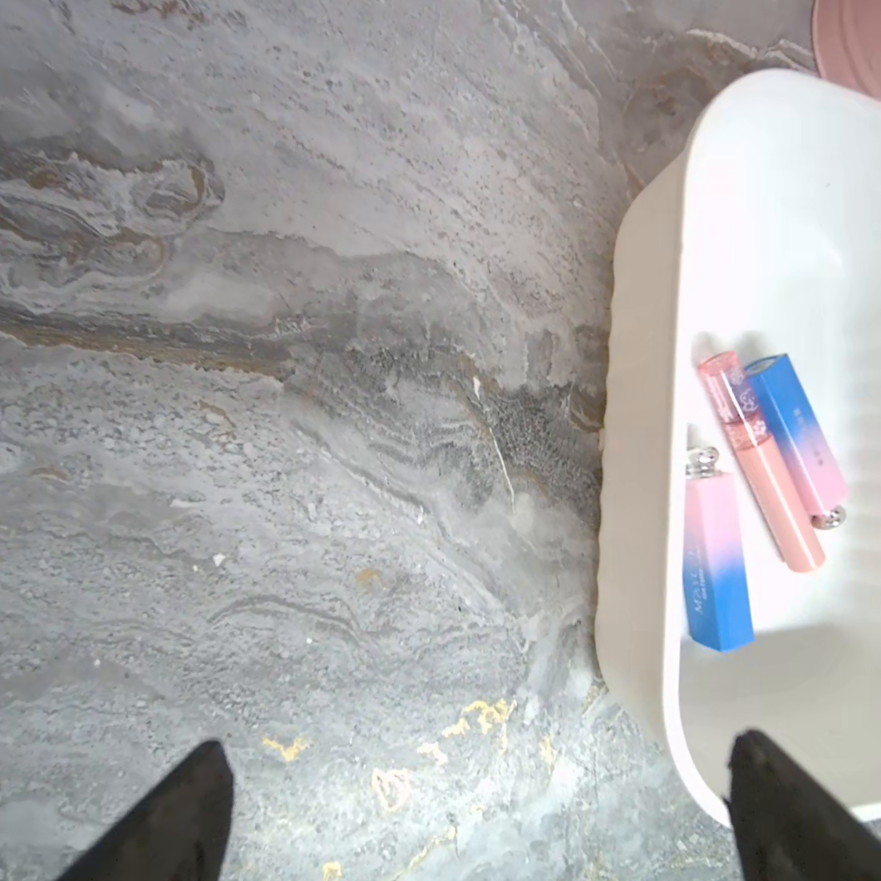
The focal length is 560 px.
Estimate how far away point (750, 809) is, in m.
0.088
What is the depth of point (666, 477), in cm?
17.6
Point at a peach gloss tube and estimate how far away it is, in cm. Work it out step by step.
Pixel: (754, 445)
Edge pixels: (714, 357), (809, 570)
Apparent size = √((809 - 714)² + (570 - 357)²) = 233 px
Real size ≈ 10.3 cm
Depth = focal length · real size / apparent size = 560 · 10.3 / 233 = 24.8 cm
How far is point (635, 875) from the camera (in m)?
0.242
